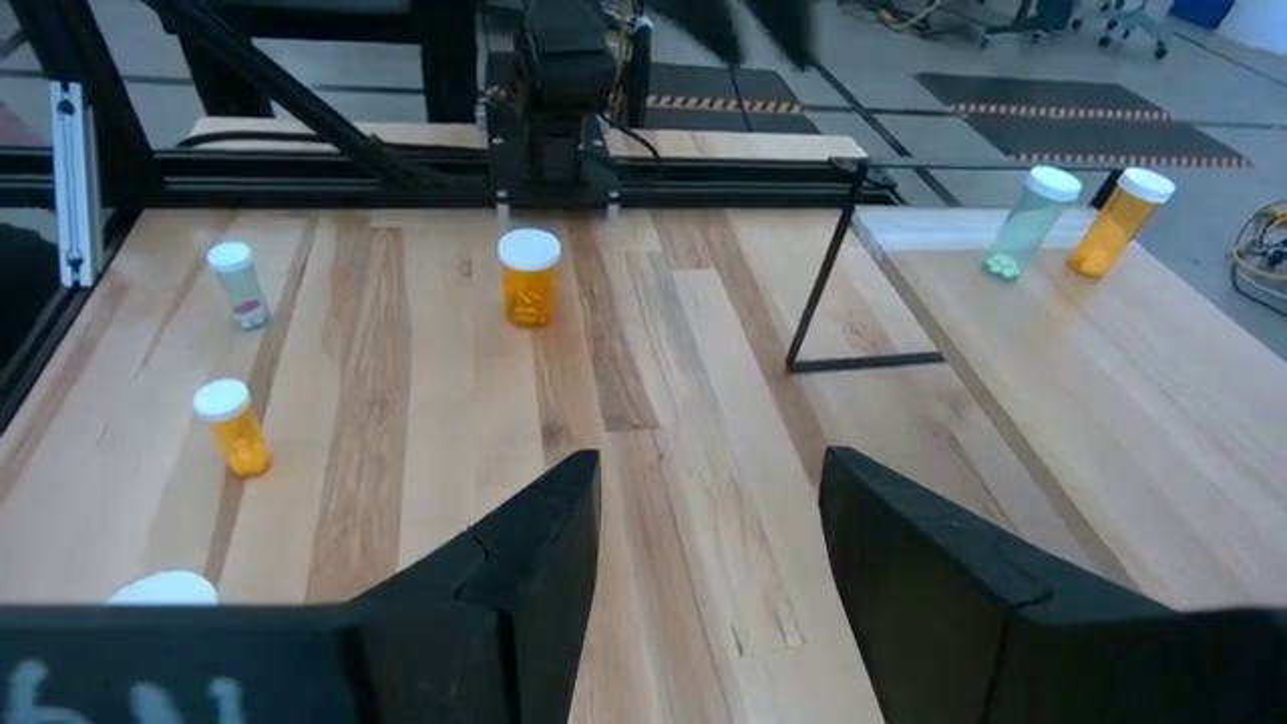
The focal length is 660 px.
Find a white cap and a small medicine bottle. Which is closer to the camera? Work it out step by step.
White cap: at (529, 248), depth ≈ 48.7 cm
Small medicine bottle: at (1052, 188), depth ≈ 34.9 cm
Comparison: 34.9 < 48.7
Closer to the camera: small medicine bottle
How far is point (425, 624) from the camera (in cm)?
4.5
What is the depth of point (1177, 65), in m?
4.259
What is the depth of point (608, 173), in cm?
64.3
